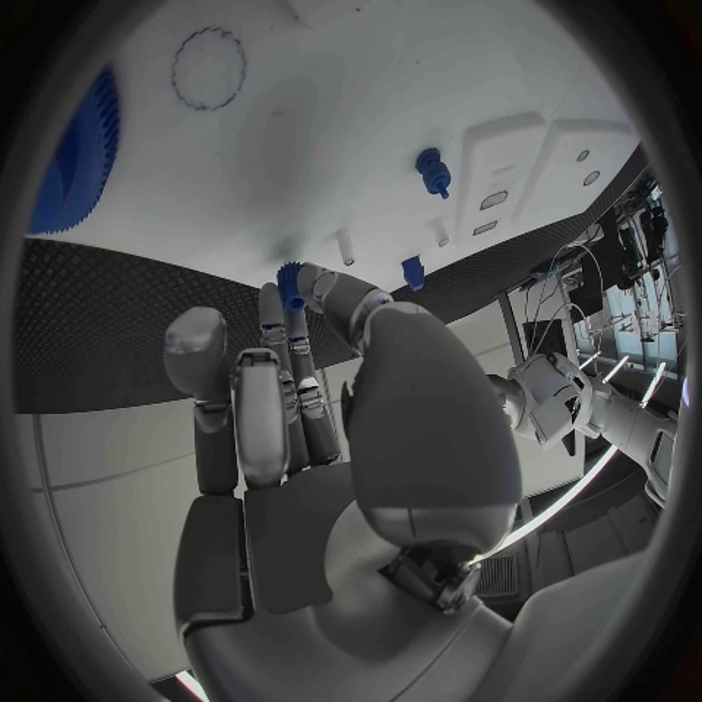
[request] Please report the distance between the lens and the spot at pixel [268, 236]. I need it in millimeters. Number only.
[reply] 106
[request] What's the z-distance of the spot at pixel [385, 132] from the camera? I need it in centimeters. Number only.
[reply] 6.6
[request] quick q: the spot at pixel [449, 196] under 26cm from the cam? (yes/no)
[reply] yes
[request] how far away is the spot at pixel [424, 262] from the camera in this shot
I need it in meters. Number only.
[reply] 0.202
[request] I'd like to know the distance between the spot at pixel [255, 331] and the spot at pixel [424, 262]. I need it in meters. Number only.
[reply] 0.227
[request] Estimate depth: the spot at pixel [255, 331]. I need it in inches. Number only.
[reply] 10.1
